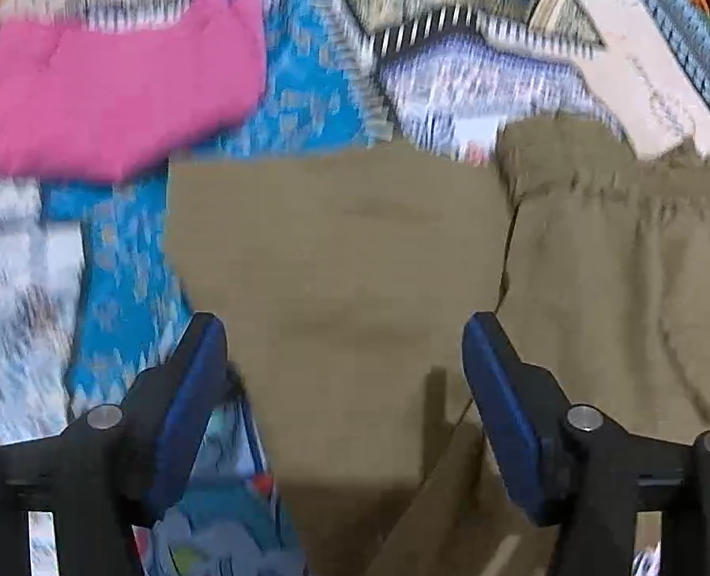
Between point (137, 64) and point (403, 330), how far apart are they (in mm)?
301

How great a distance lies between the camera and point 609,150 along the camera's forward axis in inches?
8.18

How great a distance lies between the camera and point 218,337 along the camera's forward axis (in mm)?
106

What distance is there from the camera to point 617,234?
182 millimetres

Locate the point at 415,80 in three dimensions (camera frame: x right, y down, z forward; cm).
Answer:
(3.4, -11.1, 24.5)

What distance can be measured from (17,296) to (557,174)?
300 millimetres

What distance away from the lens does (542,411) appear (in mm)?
81

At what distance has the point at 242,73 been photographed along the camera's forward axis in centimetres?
28.1

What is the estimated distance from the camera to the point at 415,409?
15.7 centimetres

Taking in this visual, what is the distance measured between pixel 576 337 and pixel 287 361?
10.2cm

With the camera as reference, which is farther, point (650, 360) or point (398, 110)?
point (398, 110)

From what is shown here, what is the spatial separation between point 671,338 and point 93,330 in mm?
284

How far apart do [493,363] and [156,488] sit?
0.07m

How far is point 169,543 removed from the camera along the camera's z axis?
0.511 ft

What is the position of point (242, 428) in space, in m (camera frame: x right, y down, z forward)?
(-0.041, 0.054, 0.174)

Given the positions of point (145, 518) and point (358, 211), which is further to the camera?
point (358, 211)

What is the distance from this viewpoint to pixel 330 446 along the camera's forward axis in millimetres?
151

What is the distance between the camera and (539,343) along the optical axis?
0.16 m

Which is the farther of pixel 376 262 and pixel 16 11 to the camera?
pixel 16 11

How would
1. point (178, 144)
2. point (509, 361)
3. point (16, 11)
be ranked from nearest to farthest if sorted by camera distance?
point (509, 361) < point (178, 144) < point (16, 11)

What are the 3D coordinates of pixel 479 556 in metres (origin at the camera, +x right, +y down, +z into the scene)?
(0.038, 0.085, 0.130)

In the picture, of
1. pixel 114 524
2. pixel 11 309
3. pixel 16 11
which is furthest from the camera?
pixel 16 11

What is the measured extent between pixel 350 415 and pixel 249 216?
8.2 cm
